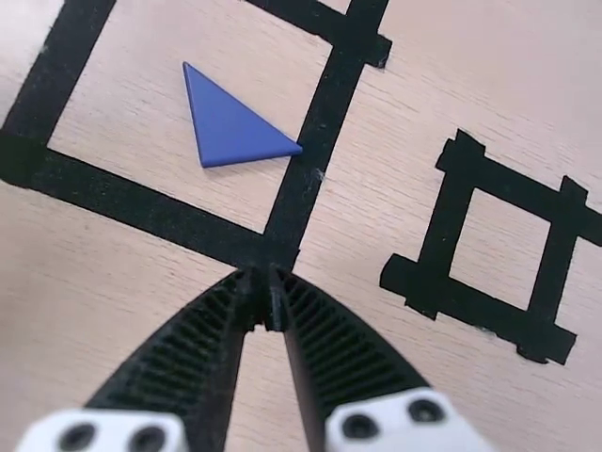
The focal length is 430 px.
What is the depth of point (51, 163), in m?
0.18
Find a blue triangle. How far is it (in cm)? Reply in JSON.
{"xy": [230, 123], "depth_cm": 19.3}
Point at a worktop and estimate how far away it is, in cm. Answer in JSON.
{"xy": [95, 273], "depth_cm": 18.2}
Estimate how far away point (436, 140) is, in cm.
22.6
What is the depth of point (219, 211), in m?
0.20
